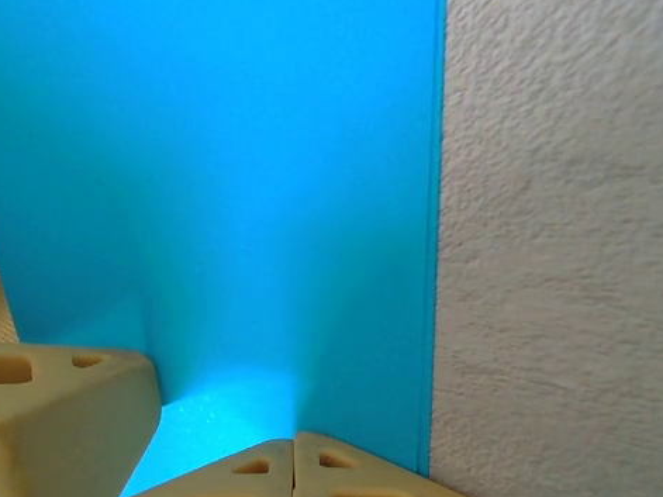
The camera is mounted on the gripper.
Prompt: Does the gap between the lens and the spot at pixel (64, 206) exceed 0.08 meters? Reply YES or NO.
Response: YES

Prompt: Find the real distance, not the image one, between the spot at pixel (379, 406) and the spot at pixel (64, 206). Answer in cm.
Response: 6.5 centimeters

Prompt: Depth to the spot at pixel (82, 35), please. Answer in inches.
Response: 3.3 inches

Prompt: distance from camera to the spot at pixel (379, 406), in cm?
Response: 7.8 centimeters

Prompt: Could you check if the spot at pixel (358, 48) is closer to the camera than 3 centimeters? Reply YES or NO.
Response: NO

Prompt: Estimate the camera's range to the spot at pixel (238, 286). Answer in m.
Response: 0.088 meters

